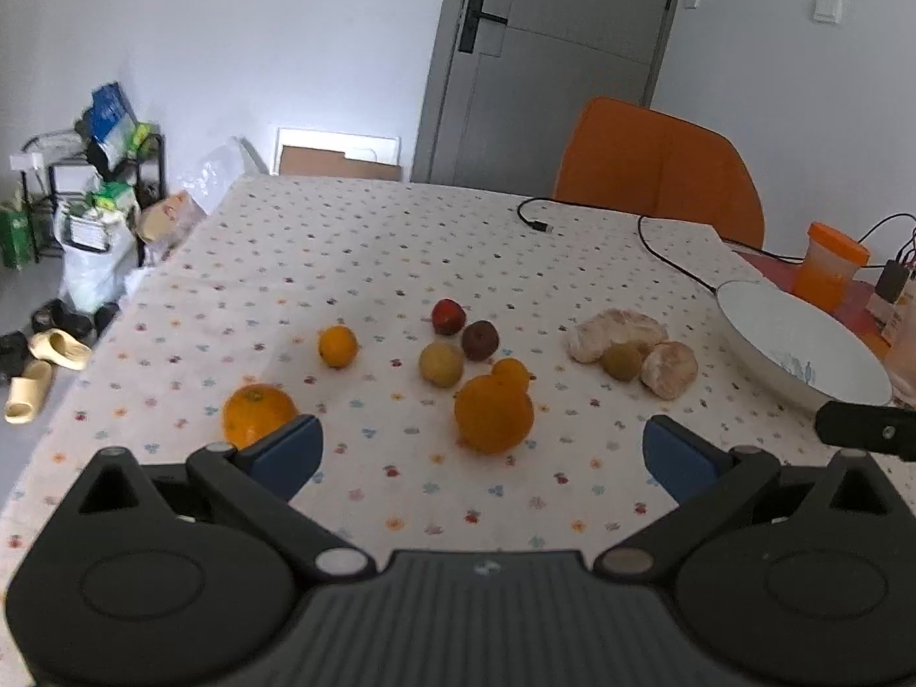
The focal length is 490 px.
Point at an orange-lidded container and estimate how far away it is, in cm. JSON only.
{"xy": [834, 257], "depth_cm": 53.3}
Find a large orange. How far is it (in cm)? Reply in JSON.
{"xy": [254, 411], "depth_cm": 20.0}
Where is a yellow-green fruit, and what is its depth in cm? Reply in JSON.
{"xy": [441, 363], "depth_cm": 28.5}
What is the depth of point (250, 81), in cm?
147.9
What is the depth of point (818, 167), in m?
1.01
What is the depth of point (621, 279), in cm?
48.6
